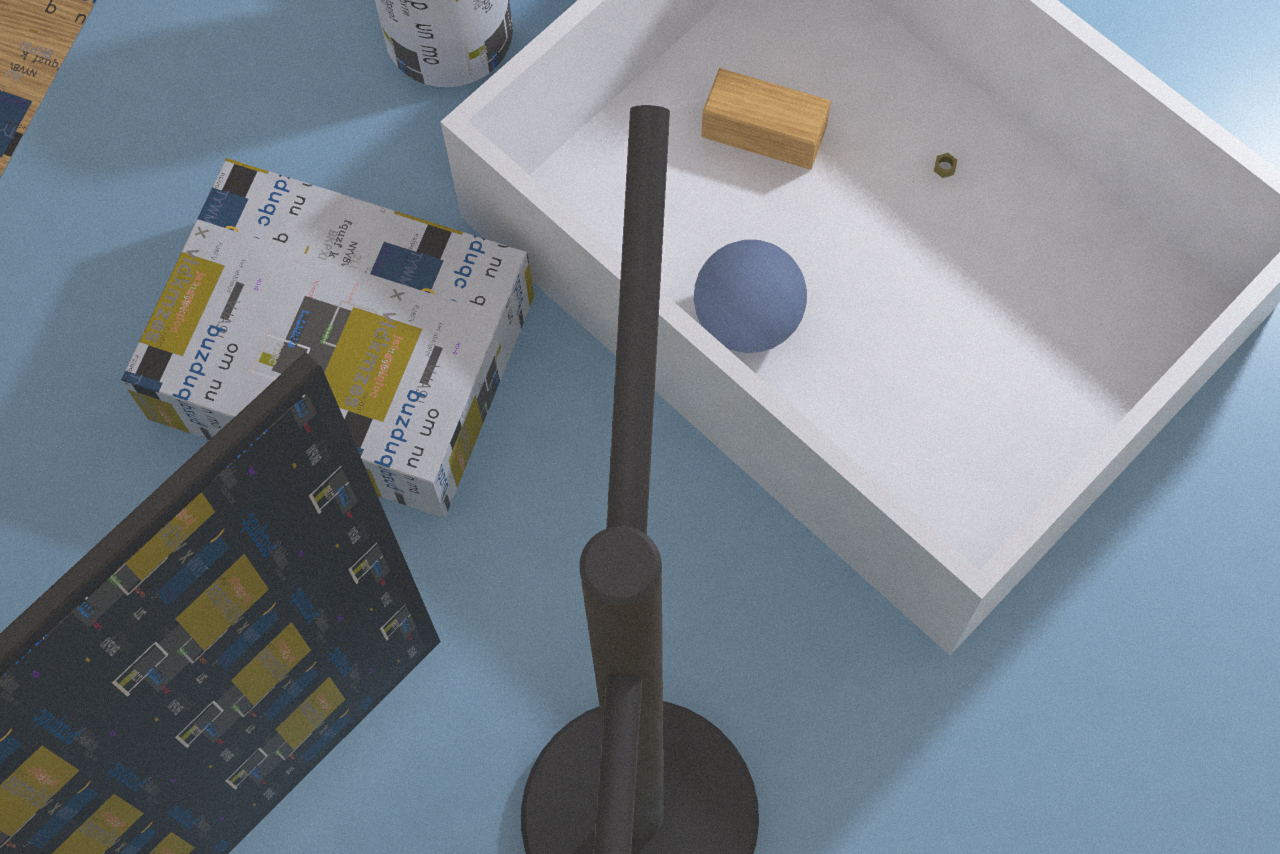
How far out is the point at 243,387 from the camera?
1.111m

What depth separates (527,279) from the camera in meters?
1.164

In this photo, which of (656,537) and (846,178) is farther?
(846,178)

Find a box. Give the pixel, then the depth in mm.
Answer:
[346,303], 1129 mm

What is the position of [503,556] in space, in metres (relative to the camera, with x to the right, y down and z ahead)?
(-0.079, 0.075, 1.142)

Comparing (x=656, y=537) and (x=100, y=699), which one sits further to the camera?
(x=656, y=537)

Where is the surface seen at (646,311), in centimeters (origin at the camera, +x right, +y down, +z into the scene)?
(0.2, -3.9, 66.0)

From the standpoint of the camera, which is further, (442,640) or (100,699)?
(442,640)

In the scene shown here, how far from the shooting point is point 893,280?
1.197 meters

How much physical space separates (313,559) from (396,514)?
1.179 ft

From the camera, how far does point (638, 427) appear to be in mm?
657

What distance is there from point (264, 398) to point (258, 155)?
603mm

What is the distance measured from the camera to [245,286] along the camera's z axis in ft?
3.718

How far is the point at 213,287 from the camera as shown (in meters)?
1.133

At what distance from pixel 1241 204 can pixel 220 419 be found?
0.594 metres

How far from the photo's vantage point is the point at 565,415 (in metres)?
1.172

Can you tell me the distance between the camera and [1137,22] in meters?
1.262

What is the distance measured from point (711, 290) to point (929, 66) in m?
0.236

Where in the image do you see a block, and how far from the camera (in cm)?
(765,118), 119.8 cm
